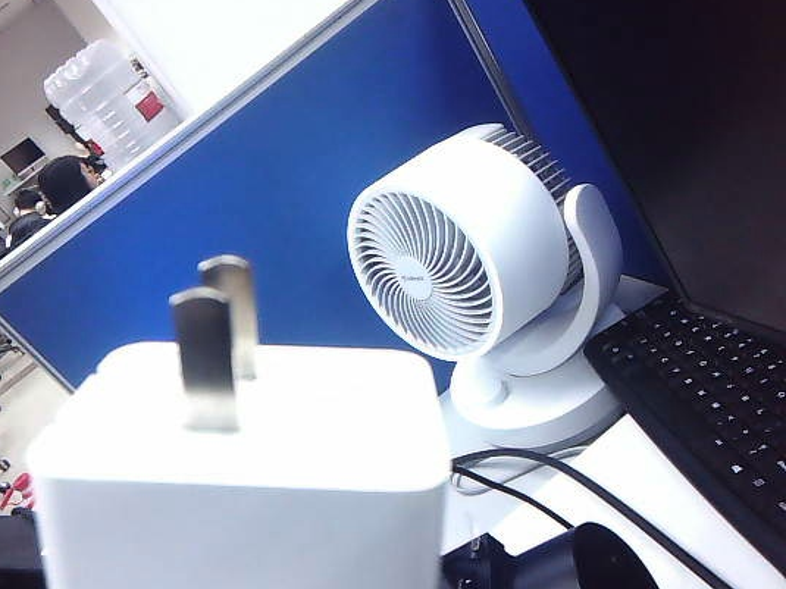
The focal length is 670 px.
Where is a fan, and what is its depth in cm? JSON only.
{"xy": [487, 260], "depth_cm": 53.8}
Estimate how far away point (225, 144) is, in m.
0.667
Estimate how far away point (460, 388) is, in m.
0.711
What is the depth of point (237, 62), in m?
1.597
